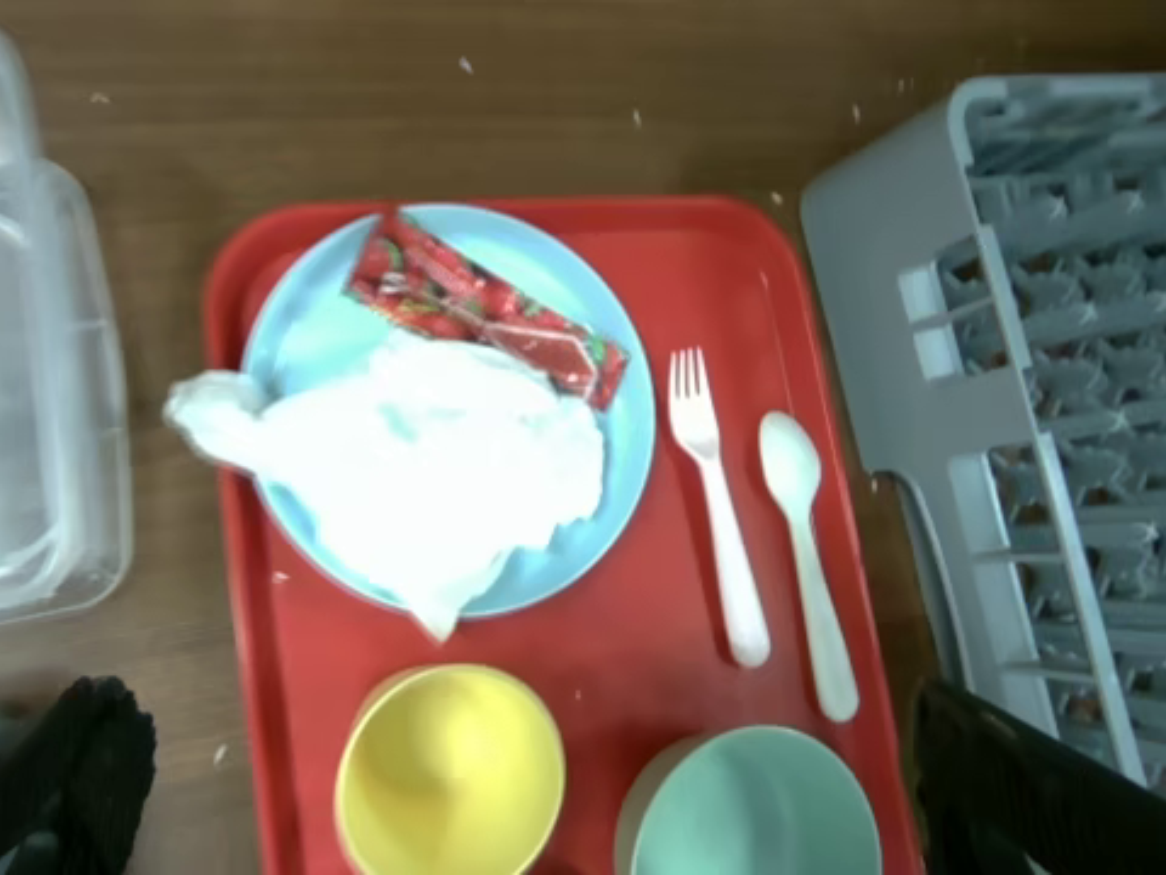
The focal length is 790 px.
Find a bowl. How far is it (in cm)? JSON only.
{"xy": [453, 761], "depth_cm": 28.5}
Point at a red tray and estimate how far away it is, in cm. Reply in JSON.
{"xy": [613, 647], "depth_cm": 37.1}
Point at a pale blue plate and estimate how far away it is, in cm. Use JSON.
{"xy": [317, 331], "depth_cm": 35.1}
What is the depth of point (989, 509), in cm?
37.2
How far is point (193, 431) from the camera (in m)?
0.30
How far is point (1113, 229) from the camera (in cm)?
44.3
